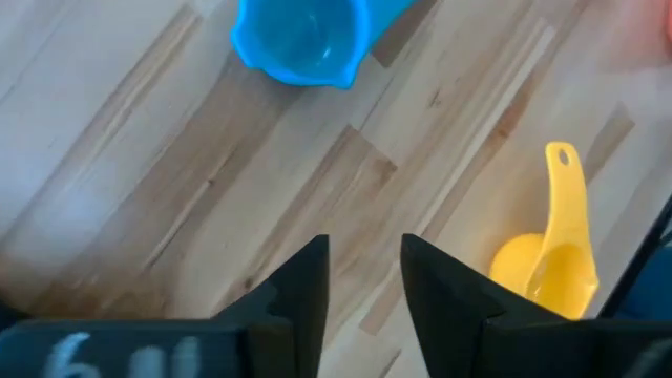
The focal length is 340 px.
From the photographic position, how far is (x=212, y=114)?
0.171 meters

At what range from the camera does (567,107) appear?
263 mm

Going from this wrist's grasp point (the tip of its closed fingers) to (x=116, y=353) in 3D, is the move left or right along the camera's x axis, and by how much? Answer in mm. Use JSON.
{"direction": "left", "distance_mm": 34}

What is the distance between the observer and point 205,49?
0.165 meters

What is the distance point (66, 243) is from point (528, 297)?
0.296 meters

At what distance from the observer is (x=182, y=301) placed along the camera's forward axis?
18.1cm

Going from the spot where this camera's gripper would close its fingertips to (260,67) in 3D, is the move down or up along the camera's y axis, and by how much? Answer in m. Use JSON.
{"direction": "up", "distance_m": 0.071}

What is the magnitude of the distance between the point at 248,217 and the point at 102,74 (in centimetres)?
9.5

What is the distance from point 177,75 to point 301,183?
83 millimetres

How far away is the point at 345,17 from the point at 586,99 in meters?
0.220

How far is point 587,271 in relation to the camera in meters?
0.245

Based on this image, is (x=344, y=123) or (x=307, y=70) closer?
(x=307, y=70)

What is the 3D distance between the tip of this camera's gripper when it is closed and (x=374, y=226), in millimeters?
108

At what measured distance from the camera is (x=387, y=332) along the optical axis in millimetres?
235

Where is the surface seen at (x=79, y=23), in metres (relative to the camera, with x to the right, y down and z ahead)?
(-0.112, -0.073, 0.146)

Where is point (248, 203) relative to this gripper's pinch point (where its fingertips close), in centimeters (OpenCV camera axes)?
(-5.9, -1.3, 7.6)

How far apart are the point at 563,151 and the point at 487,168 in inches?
2.01

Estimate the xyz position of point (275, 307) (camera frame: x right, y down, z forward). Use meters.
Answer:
(-0.011, 0.021, 0.062)

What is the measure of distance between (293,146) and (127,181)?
0.083 metres

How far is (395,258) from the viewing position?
227mm

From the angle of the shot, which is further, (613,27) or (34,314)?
(613,27)

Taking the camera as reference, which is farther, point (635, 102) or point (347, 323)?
point (635, 102)

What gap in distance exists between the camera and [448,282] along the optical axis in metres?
0.073

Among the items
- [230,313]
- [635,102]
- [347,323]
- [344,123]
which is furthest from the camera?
[635,102]

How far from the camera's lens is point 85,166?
155 millimetres

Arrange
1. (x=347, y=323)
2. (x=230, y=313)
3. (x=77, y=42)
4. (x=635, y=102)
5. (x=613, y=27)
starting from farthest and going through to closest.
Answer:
(x=635, y=102) > (x=613, y=27) > (x=347, y=323) > (x=77, y=42) > (x=230, y=313)

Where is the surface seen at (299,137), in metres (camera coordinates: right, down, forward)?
(-0.021, -0.031, 0.190)
